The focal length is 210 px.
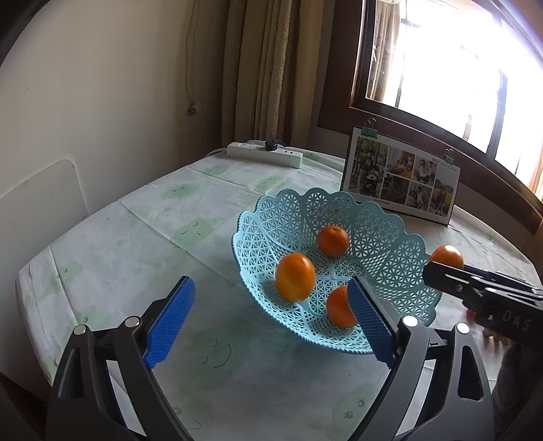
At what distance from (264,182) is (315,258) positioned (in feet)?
0.66

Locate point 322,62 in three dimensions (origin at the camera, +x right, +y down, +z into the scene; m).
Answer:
(0.212, -0.637, 0.635)

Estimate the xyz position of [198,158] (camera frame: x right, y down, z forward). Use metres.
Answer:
(-0.294, -0.263, 0.799)

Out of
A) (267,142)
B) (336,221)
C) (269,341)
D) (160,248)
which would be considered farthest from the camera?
(267,142)

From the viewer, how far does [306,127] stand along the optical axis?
74.9cm

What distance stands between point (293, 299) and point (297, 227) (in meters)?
0.10

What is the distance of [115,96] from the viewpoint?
0.39 metres

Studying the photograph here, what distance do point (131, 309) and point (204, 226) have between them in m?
0.14

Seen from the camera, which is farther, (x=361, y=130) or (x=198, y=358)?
(x=361, y=130)

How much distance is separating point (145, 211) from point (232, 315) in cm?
21.4

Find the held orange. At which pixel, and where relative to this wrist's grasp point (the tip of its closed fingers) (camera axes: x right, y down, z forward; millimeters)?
(446, 256), offset (137, -9, -13)

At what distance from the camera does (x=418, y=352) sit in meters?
0.04

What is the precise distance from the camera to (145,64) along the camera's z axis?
412mm

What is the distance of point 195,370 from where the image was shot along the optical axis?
0.412ft

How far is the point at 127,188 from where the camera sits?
0.57m

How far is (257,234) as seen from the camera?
0.719 feet

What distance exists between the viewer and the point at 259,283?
0.17 m

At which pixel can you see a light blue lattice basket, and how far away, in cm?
[384,244], 23.9 cm

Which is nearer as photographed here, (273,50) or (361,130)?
(361,130)
